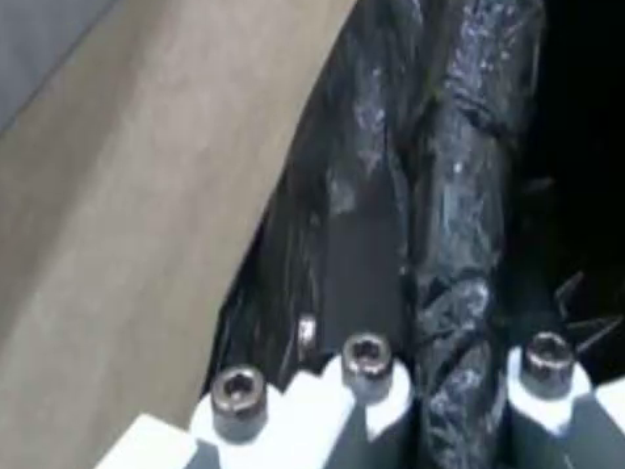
Input: I'd like the distance from the camera to point [86, 57].
Output: 0.634 m
Input: Which is further into the scene, point [92, 80] or point [237, 434]?
Output: Point [92, 80]
Input: How far from the camera would you say point [116, 327] is?
Output: 0.508 m
Input: Tell me the distance between the camera and point [160, 33].
Output: 0.644 m
Input: If I'm looking through this camera, how far away is point [74, 166]?
Output: 0.577 m
Input: Tell me the distance from the viewpoint to point [47, 359].
Output: 0.499 m
